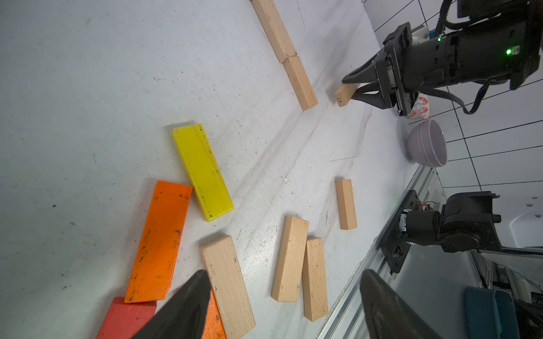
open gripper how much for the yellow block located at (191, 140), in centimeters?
2.9
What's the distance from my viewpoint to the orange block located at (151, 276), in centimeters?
15.1
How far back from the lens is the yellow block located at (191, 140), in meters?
0.184
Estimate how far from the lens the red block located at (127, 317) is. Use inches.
5.5
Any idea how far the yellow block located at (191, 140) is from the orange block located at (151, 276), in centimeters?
11.2
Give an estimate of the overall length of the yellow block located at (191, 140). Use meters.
0.088
